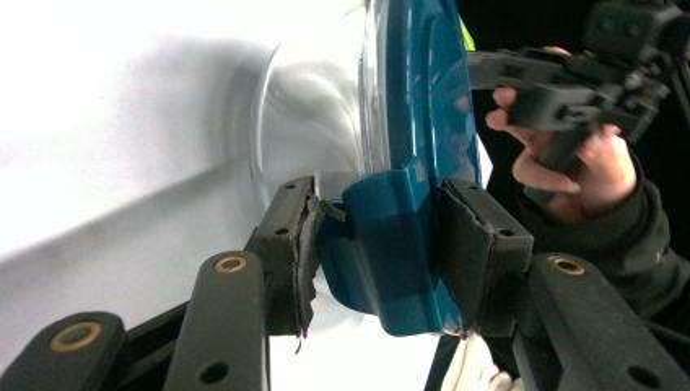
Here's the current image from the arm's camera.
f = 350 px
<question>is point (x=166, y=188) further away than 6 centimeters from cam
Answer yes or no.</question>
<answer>yes</answer>
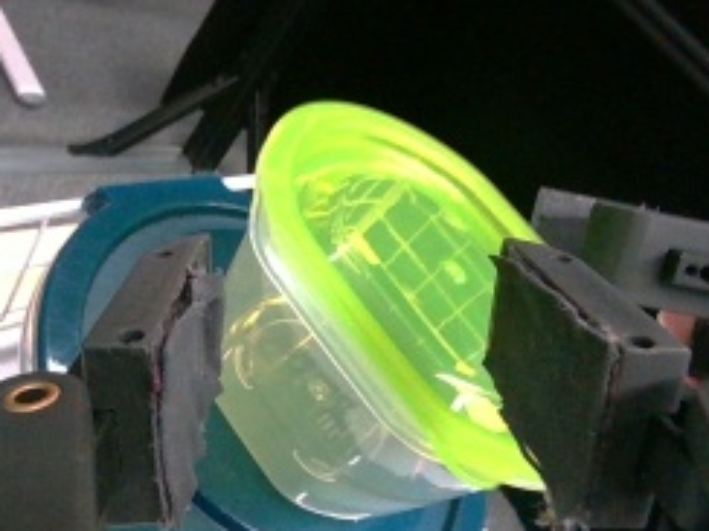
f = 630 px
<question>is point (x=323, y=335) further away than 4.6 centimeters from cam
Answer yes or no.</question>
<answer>yes</answer>
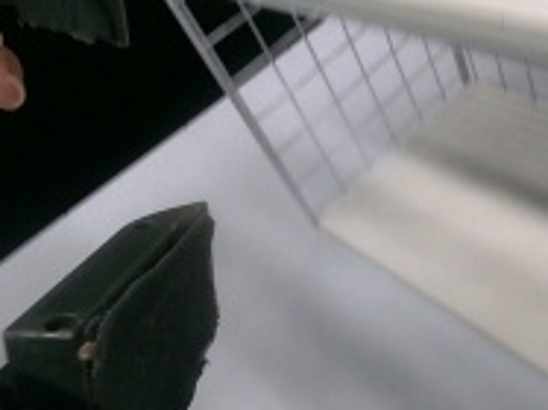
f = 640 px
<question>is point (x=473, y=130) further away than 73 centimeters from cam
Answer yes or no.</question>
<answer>no</answer>
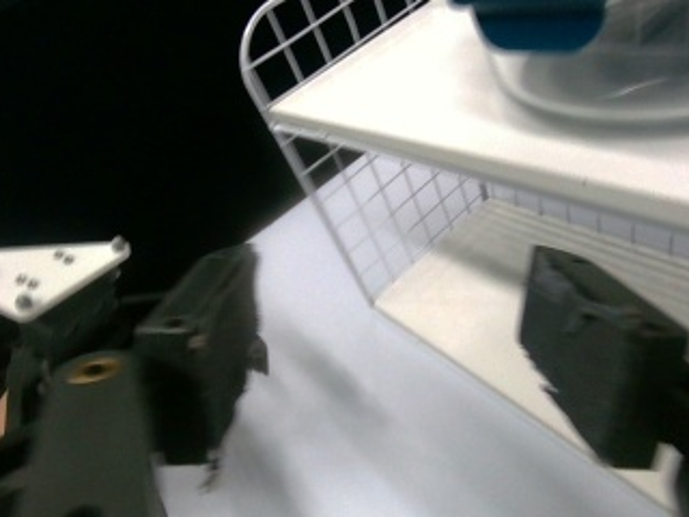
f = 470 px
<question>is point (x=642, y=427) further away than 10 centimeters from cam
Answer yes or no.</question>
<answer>no</answer>
